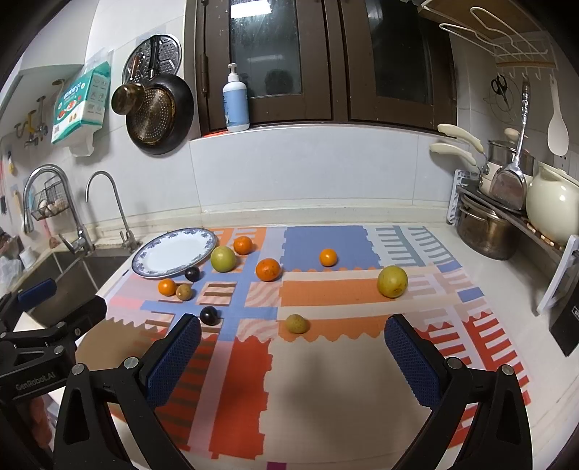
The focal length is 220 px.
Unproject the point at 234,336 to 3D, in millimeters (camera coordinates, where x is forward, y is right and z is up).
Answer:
(276, -78, -117)

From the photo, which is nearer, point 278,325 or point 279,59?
point 278,325

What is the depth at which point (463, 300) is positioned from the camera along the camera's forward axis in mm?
287

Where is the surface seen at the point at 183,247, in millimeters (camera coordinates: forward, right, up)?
(491, -264, 3)

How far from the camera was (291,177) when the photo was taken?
52.7 cm

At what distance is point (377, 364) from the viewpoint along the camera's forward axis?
224 mm

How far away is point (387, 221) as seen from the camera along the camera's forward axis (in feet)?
1.82

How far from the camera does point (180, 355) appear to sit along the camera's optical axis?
82 mm

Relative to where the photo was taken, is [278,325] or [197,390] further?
[278,325]

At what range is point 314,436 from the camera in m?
0.16

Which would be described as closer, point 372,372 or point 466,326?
point 372,372

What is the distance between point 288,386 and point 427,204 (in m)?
0.57

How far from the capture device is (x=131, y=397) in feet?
0.15

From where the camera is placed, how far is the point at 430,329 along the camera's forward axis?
25.4 cm

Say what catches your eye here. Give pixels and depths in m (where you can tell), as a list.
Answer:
- green apple [223,259]: 0.388 m
- cream jug [554,210]
- metal pot [485,231]
- blue-rimmed white plate [145,266]: 0.423 m
- yellow-green fruit [393,281]: 0.300 m

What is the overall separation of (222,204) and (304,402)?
51.0 centimetres

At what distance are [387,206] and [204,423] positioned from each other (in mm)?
582

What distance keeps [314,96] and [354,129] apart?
143mm
